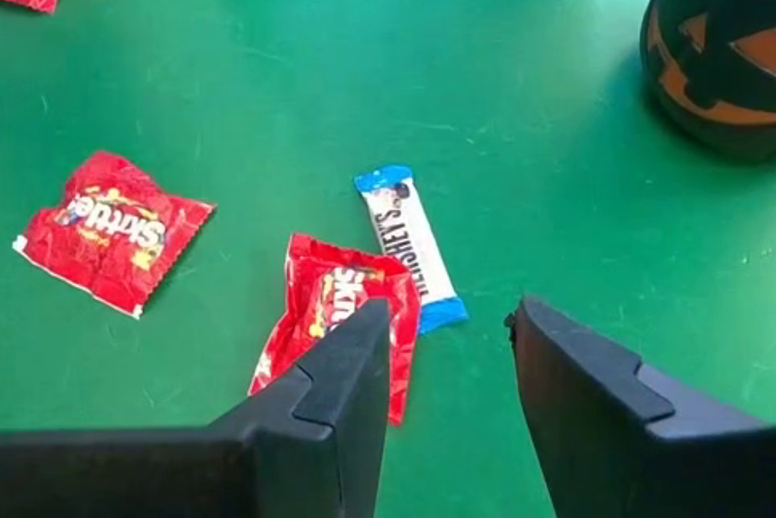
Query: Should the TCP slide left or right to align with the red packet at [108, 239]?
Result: Left, that's it.
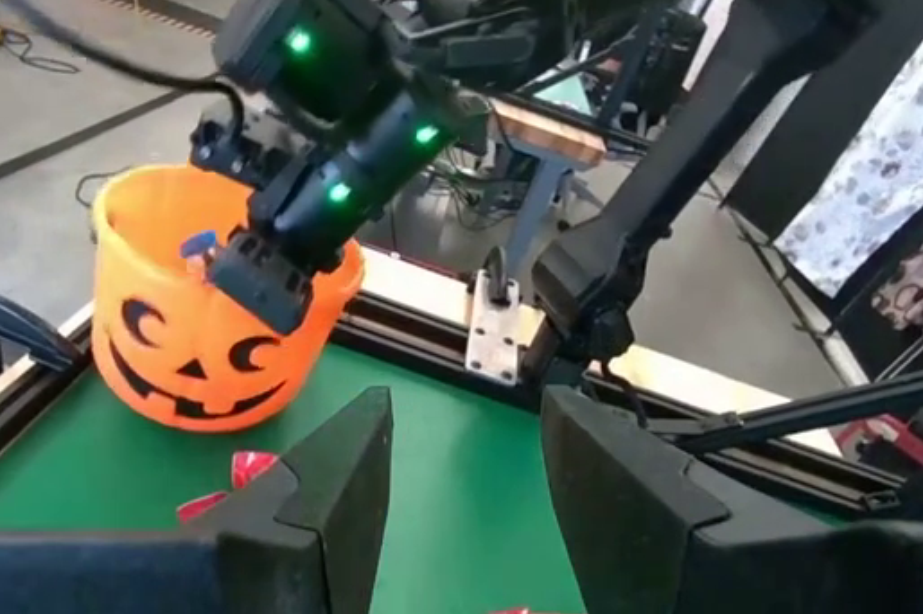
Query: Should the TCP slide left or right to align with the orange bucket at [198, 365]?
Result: Left, that's it.
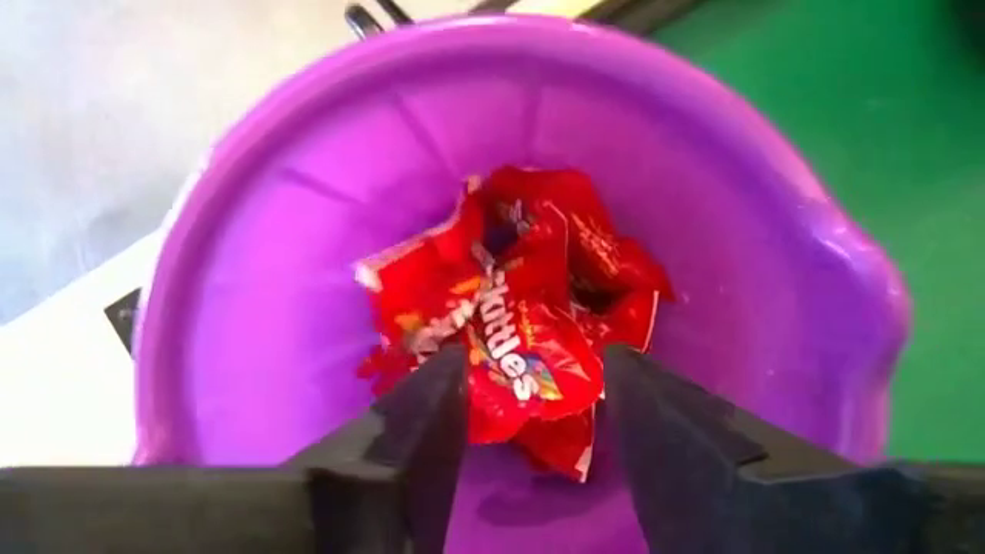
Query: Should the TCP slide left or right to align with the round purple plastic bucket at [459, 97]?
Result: Left, that's it.
